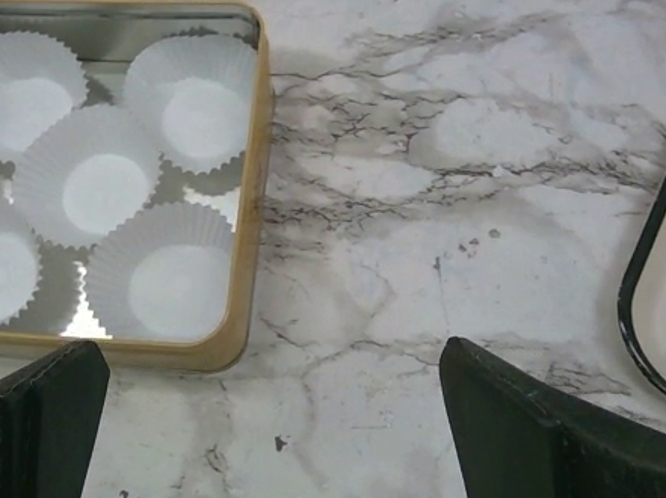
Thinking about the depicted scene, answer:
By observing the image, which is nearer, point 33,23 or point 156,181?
point 156,181

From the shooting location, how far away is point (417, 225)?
0.324 m

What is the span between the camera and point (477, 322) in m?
0.305

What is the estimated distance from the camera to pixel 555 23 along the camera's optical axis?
1.221 ft

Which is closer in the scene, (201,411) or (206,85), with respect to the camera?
(201,411)

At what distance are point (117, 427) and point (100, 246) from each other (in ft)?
0.296

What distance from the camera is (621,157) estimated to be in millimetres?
340

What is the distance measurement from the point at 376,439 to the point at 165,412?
0.105 meters

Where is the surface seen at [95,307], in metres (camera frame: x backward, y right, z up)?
(-0.275, -0.113, -0.028)

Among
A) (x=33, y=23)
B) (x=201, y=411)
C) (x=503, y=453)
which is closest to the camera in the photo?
(x=503, y=453)

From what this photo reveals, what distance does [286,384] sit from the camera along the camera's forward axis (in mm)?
292

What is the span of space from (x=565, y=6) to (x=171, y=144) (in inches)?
9.96

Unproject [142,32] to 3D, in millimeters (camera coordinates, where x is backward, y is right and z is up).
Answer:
(-327, -106, 120)

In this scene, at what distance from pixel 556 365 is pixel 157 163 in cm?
22.4

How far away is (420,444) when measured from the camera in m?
0.283

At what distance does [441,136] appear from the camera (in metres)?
0.343

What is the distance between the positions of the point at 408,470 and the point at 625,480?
0.225m

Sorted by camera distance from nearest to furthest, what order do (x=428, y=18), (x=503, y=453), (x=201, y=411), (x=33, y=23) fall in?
(x=503, y=453) → (x=201, y=411) → (x=33, y=23) → (x=428, y=18)

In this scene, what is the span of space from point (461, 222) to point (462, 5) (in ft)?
0.479

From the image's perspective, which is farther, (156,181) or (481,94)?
(481,94)

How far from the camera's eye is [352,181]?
333 mm

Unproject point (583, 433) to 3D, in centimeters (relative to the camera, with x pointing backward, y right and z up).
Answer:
(-8.5, 3.5, -2.6)

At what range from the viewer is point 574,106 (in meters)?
0.351
